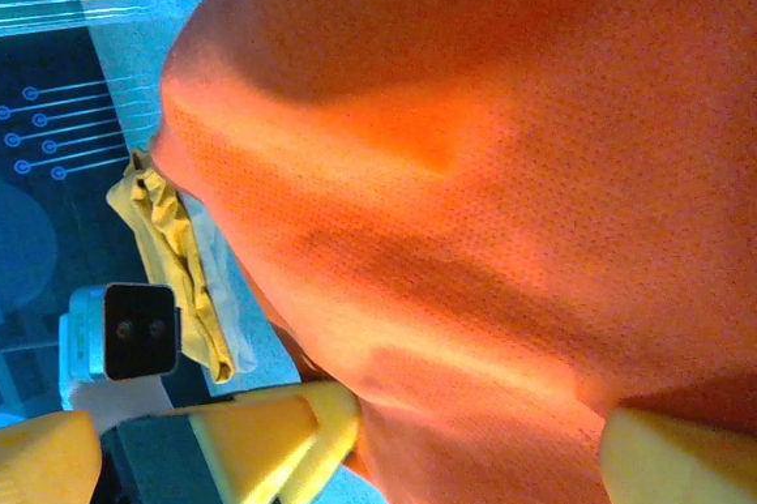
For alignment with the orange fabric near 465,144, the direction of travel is right.
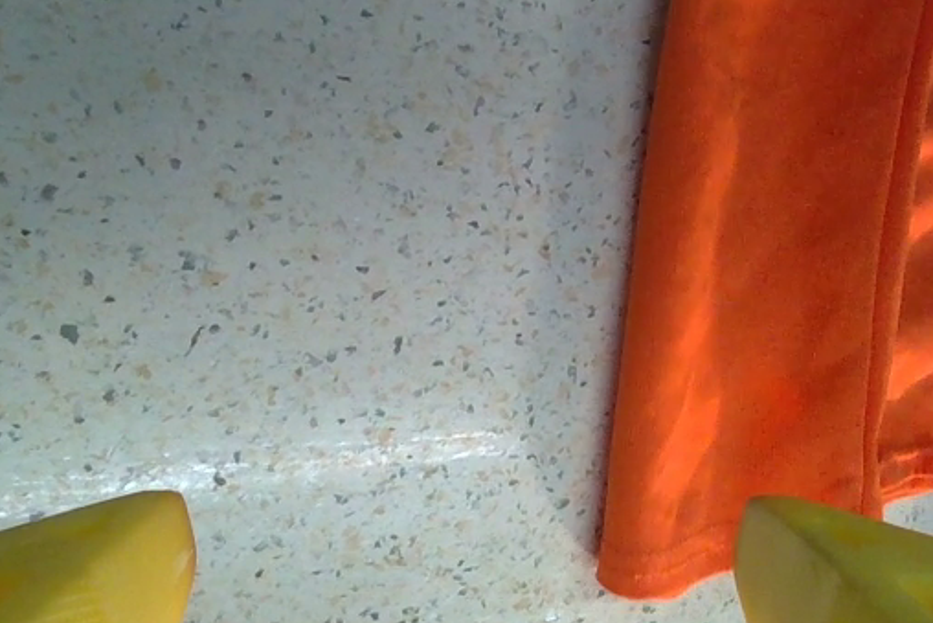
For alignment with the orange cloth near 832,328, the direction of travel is right.
